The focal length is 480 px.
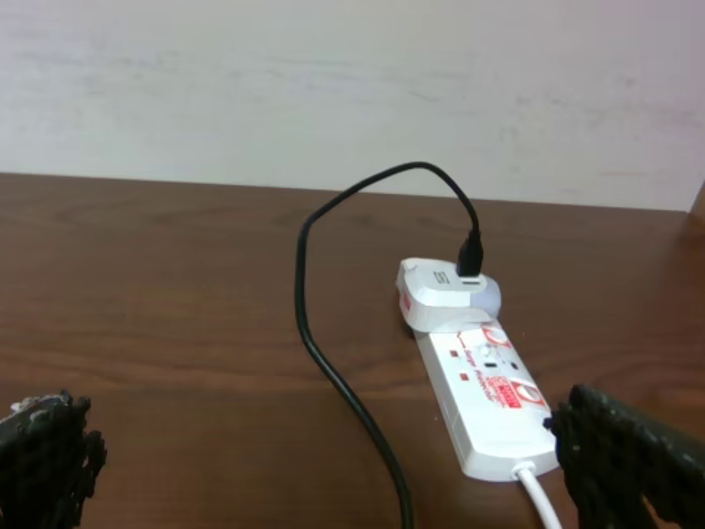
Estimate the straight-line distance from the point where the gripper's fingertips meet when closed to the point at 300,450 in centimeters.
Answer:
20.6

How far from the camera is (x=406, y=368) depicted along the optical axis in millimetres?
358

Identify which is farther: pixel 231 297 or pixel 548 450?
pixel 231 297

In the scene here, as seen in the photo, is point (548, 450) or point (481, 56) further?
point (481, 56)

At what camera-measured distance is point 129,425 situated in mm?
282

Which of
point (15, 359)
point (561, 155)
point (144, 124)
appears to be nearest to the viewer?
point (15, 359)

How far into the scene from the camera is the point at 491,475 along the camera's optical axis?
0.919 feet

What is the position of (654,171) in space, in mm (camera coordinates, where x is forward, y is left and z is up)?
(677, -405, 126)

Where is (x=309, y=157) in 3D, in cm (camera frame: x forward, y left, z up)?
(60.5, 5.6, 13.6)

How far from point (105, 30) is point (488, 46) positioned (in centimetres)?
43.4

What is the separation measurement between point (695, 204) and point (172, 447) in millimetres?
749

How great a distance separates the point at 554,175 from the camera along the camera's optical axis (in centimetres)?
66.1

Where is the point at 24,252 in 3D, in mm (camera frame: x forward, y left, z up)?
(428, 315, 12)

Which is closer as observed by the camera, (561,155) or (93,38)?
(93,38)

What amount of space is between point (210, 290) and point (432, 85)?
365 millimetres

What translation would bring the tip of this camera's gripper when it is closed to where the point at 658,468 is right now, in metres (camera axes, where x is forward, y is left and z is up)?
(-0.024, -0.052, 0.006)

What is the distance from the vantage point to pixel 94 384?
306 millimetres

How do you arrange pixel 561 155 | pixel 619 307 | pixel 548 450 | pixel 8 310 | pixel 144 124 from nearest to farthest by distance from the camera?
pixel 548 450
pixel 8 310
pixel 619 307
pixel 144 124
pixel 561 155

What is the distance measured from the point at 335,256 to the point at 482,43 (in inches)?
12.14

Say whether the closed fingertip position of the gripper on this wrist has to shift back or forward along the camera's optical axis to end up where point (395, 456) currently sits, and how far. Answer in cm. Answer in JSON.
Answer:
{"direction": "forward", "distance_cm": 19.5}

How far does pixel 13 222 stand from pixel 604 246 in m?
0.658

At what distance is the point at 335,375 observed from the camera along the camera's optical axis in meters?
0.339

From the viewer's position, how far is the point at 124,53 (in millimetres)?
513

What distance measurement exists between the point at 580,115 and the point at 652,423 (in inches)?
24.94

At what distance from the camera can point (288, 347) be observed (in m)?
0.361

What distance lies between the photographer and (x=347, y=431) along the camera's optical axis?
0.301 meters

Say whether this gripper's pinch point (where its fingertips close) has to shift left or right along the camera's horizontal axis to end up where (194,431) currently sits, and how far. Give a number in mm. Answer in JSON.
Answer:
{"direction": "left", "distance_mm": 88}
